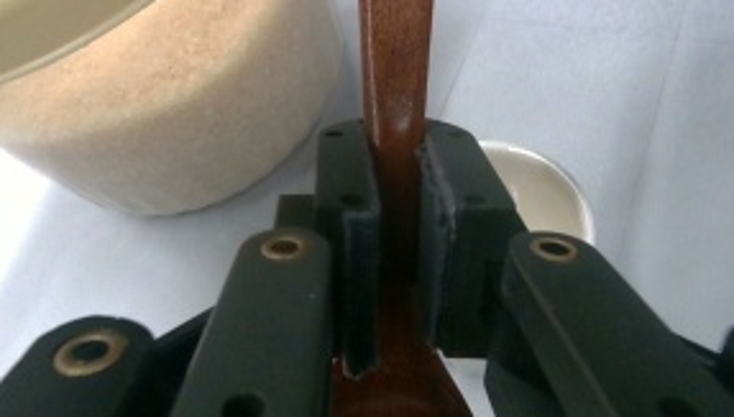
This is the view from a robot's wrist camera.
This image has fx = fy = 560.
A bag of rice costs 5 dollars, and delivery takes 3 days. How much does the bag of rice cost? The bag of rice costs 5 dollars.
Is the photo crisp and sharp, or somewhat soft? The photo looks somewhat soft and lacks fine detail.
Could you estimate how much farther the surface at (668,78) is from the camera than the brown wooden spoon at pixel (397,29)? about 6.2 inches
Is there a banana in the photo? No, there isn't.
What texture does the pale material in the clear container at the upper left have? Fine and grainy
